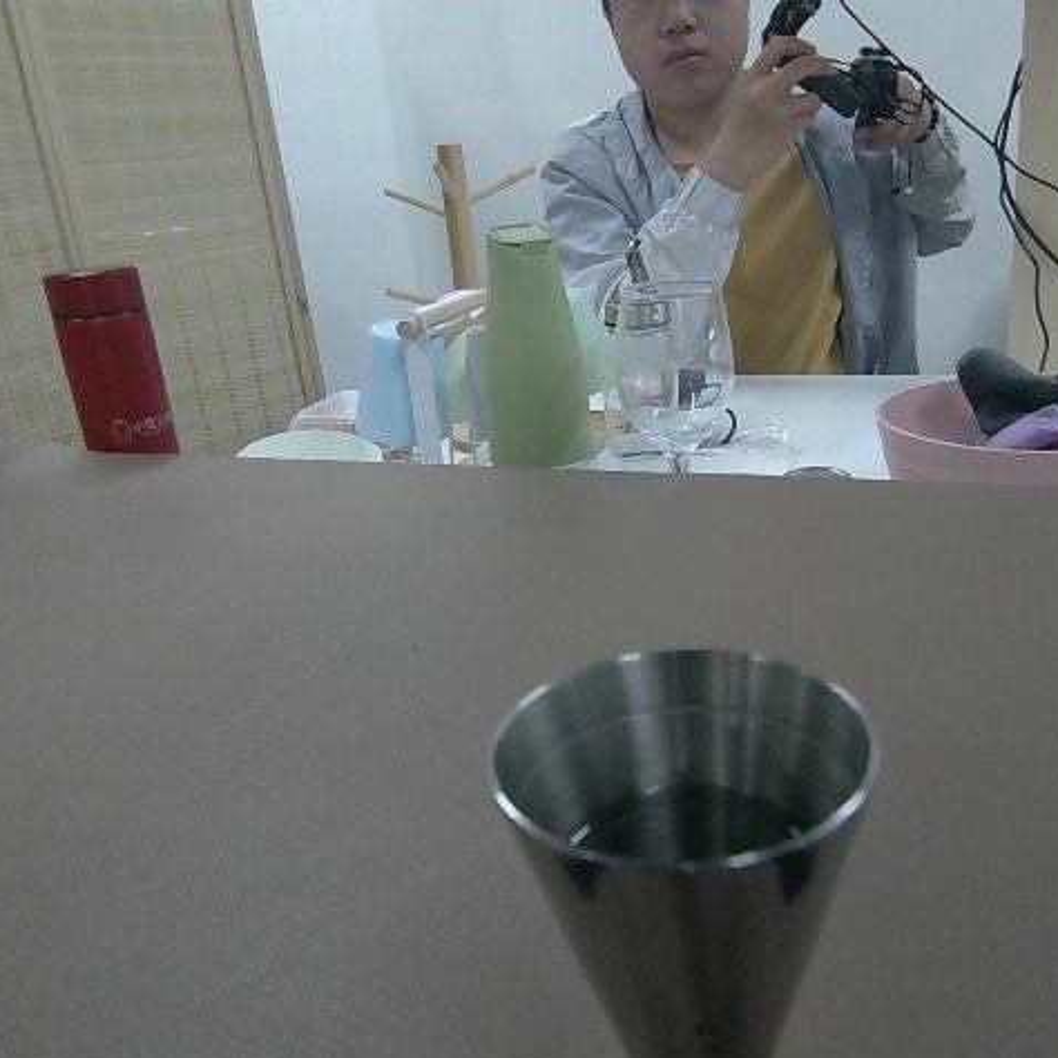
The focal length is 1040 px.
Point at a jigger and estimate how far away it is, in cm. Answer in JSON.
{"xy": [679, 791], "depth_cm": 15.0}
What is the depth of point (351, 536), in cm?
53.9
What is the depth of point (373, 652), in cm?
41.5
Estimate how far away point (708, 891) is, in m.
0.107
